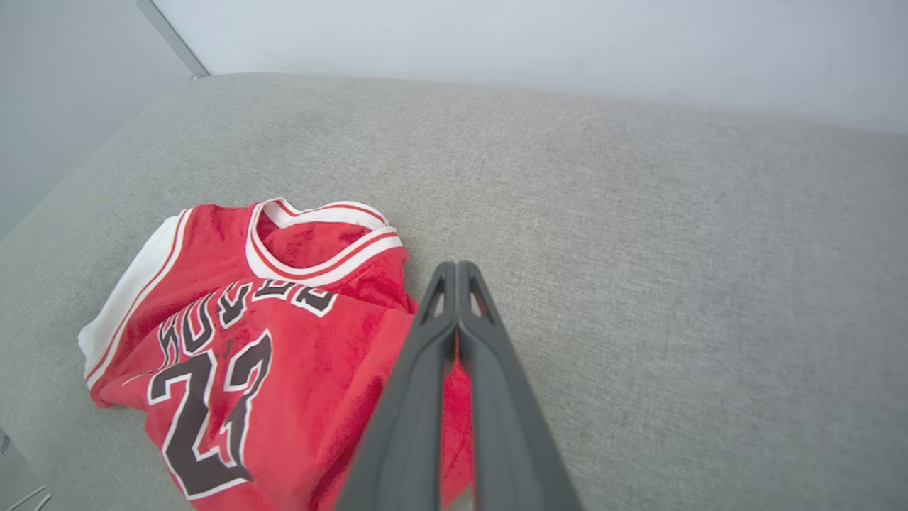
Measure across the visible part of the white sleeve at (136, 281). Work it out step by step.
Real span ≈ 14.1 cm
Opposite edges: (85, 361), (183, 210)
Apparent span = √((183 - 85)² + (361 - 210)²) = 180 px
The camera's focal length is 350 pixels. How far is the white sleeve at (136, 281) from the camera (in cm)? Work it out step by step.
Depth = focal length · real span / apparent span = 350 · 14.1 / 180 = 27.4 cm
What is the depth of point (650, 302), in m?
0.201
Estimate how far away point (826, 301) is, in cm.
18.5
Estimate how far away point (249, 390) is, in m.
0.161
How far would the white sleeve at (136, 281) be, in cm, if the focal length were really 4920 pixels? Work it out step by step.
Depth = focal length · real span / apparent span = 4920 · 14.1 / 180 = 385.4 cm
